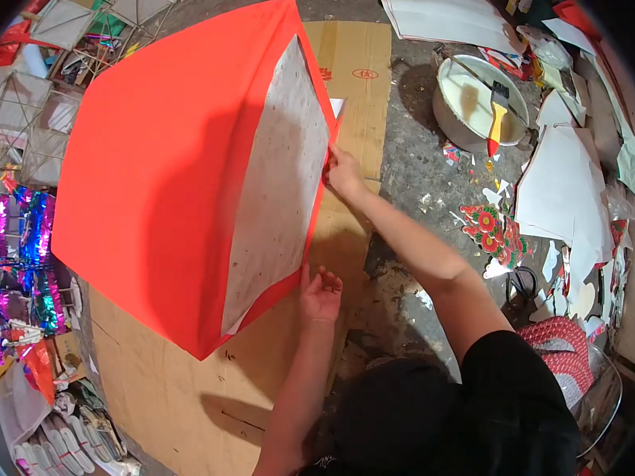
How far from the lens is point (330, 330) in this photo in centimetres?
39.2

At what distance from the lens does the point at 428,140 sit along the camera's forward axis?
46.9cm

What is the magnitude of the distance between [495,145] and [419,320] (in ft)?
1.242

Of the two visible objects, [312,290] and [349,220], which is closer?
[312,290]

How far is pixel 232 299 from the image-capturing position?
0.211m

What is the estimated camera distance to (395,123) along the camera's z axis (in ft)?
1.580

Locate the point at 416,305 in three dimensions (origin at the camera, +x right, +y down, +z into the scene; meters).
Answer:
(0.212, 0.139, 0.470)

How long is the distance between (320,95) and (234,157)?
245 mm

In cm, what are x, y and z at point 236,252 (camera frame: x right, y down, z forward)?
(-7.1, 1.3, 20.6)

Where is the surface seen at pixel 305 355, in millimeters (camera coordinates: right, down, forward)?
(-18, 194, 371)

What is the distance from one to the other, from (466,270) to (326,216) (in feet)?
0.999

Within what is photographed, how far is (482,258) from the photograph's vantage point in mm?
443

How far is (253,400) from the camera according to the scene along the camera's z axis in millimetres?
539

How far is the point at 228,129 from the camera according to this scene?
0.159 m

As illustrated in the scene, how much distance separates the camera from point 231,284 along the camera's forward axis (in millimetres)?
206

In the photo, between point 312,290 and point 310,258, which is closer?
point 312,290

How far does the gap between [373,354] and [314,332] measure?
18.7cm

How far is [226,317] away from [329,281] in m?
0.274

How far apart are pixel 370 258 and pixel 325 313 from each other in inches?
6.07

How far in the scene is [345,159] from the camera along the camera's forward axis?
0.430 m
